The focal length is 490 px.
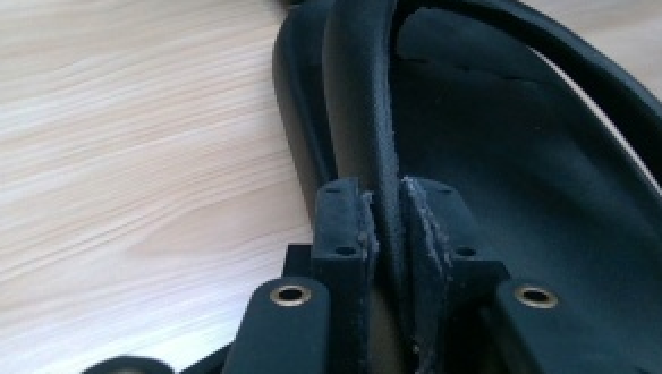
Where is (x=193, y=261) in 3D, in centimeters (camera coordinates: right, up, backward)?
(-4.5, -2.5, -16.2)

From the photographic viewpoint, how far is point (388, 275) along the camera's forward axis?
9.2 centimetres

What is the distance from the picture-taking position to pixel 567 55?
0.498 feet

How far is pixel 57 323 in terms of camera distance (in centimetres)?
14.8

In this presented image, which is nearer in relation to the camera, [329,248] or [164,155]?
[329,248]

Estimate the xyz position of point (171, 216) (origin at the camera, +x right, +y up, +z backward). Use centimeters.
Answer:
(-5.7, -1.1, -17.6)

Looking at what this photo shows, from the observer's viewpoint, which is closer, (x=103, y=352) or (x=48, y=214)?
(x=103, y=352)

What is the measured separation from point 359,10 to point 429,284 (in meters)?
0.09

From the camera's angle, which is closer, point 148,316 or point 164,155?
point 148,316

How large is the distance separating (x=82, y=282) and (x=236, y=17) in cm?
17.1

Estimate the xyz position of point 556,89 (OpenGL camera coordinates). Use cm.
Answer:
(8.2, 3.5, -17.7)

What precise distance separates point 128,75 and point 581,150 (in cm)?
19.8

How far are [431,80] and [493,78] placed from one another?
0.02m

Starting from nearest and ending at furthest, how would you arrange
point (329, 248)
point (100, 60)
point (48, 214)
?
1. point (329, 248)
2. point (48, 214)
3. point (100, 60)

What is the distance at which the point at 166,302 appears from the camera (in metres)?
0.15

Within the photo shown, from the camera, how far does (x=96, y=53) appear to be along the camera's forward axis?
250mm

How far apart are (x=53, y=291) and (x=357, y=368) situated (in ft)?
0.40

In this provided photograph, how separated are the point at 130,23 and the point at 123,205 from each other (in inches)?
5.32

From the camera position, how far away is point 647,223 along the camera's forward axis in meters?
0.15

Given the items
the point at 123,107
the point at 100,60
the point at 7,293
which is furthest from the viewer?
the point at 100,60

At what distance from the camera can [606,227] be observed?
0.15 metres

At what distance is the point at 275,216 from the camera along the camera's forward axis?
0.17 m

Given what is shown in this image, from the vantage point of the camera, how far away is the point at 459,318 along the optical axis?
0.08 meters
